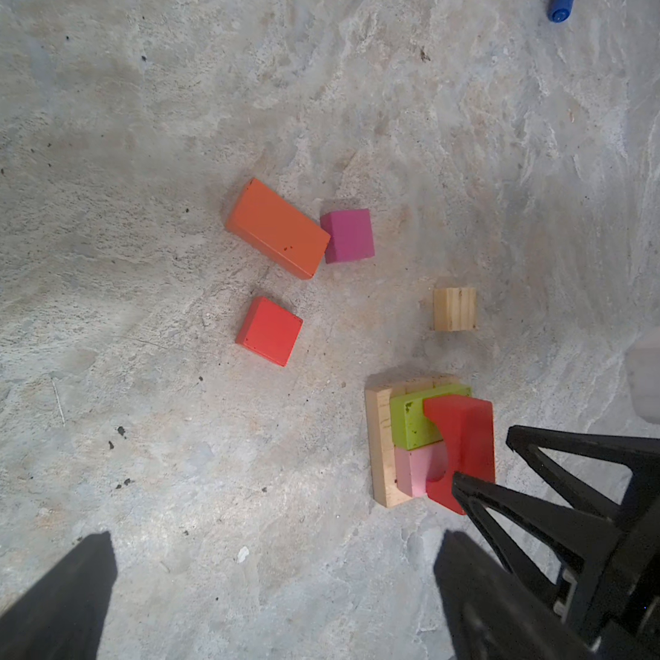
- Kindly provide the distance between the red cube at (270, 329) and the magenta cube at (347, 225). Roughly is fine.
- That's roughly 82 millimetres.
- What's your best estimate of how long the orange brick at (266, 220) is? Roughly is fine.
- 60 millimetres, roughly.
- Edge to edge, how wide is the red cube at (270, 329)? Roughly is fine.
- About 33 millimetres.
- How wide does the orange brick at (266, 220) measure? Roughly is fine.
- I'd put it at 33 millimetres.
- What's the depth of the magenta cube at (347, 225) in this frame? Roughly is fine.
- Maybe 261 millimetres.
- Quick one: depth of the orange brick at (266, 220)? Roughly is fine.
- It's roughly 239 millimetres from the lens.
